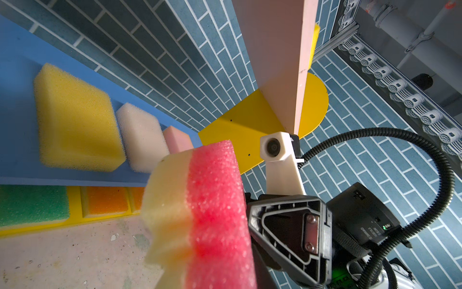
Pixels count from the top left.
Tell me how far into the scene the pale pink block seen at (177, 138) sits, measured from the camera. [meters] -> The pale pink block seen at (177, 138) is at a depth of 0.354 m.
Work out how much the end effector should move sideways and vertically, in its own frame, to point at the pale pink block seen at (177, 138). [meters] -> The in-plane displacement from the gripper axis to the pale pink block seen at (177, 138) amounts to 0.100 m to the left and 0.037 m down.
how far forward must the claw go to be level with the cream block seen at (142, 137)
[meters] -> Looking down the gripper's axis, the fingertips are behind the cream block seen at (142, 137) by 0.184 m.
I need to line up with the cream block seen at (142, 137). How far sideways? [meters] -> The left/right displacement of the cream block seen at (142, 137) relative to the tool tip is 0.128 m to the left.
